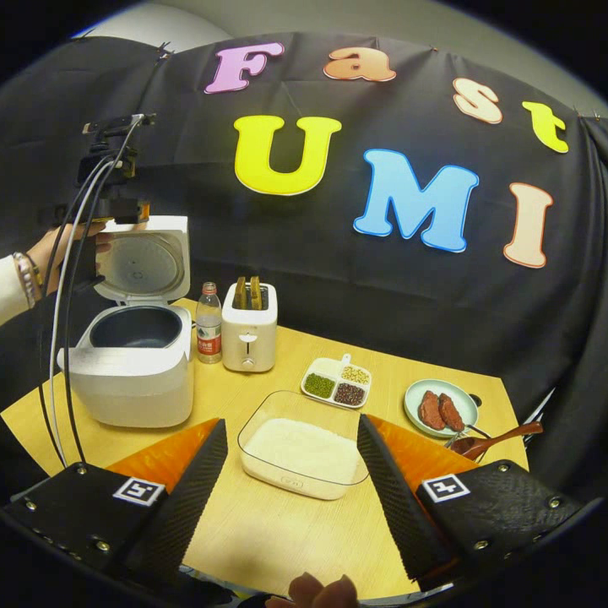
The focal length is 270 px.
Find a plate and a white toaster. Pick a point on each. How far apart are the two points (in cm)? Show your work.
Plate: at (441, 387), depth ~ 59.1 cm
White toaster: at (249, 326), depth ~ 55.1 cm
Gap in the image plane ~ 50.3 cm
Depth gap = 59.1 - 55.1 = 4.0 cm
Total distance = sqrt(gap in the image plane**2 + depth gap**2) = sqrt(50.3**2 + 4.0**2) = 50.5 cm
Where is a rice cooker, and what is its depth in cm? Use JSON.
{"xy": [133, 381], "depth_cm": 33.8}
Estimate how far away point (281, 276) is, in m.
0.844
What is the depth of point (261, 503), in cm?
31.4
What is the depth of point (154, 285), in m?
0.531
